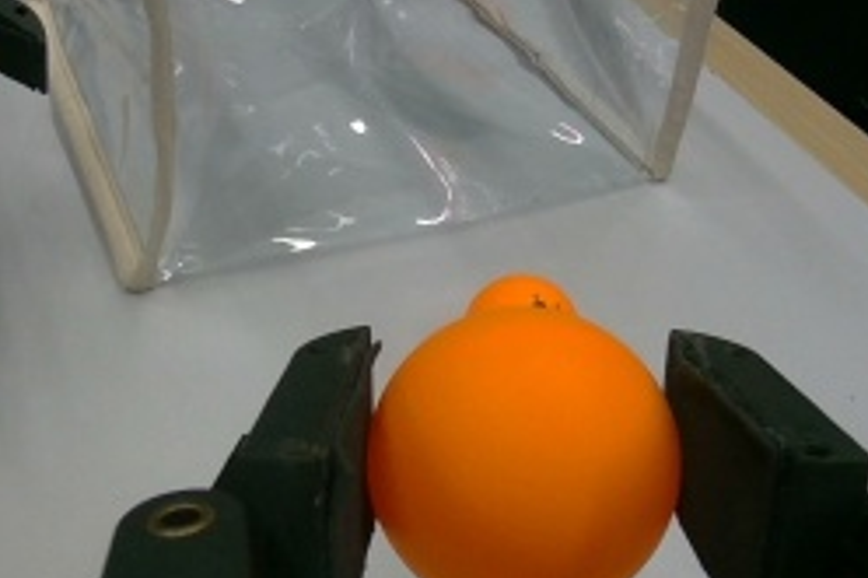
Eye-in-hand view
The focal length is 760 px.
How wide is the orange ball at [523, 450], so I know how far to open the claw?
4 cm or so.
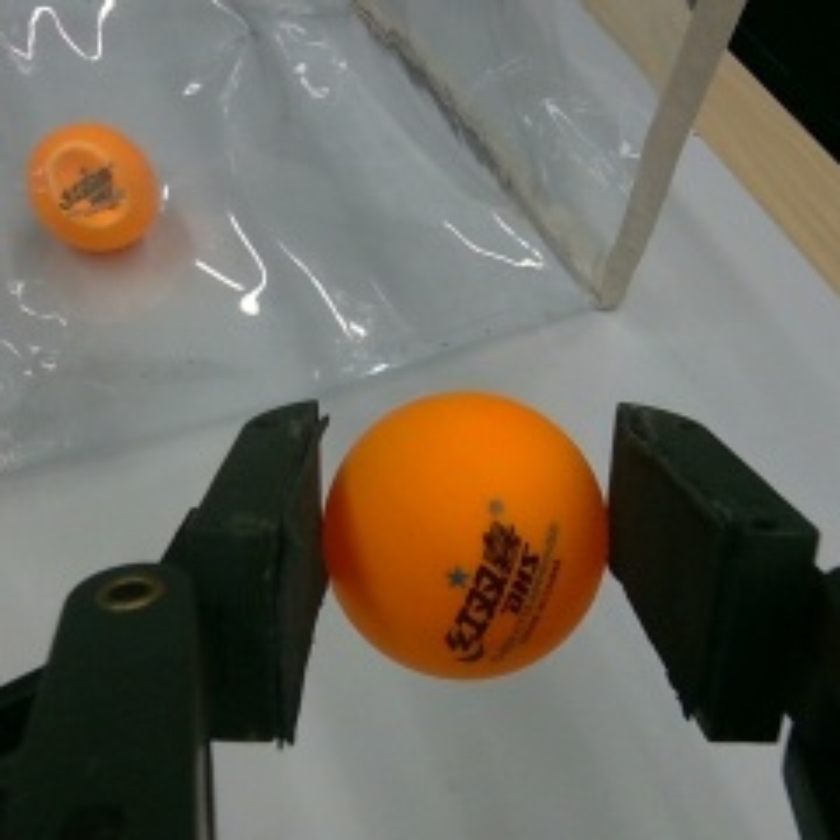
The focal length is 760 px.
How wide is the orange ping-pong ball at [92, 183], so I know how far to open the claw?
4 cm or so.
